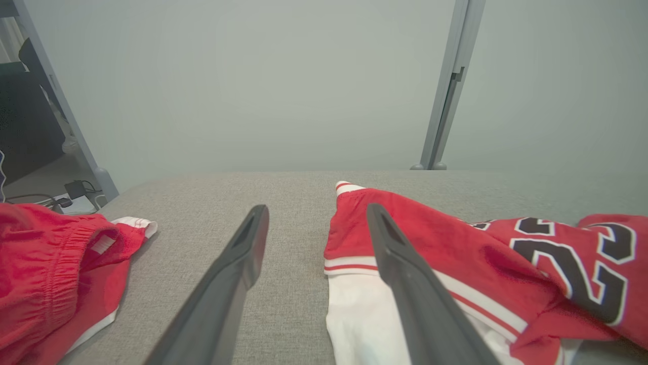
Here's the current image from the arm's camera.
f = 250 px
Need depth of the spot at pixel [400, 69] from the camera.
60 centimetres
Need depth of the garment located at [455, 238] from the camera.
19 centimetres
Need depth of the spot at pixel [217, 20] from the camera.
54 centimetres
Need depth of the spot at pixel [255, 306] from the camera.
21 centimetres
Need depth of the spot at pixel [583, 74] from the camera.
61 centimetres
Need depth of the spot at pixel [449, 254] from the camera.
19 centimetres
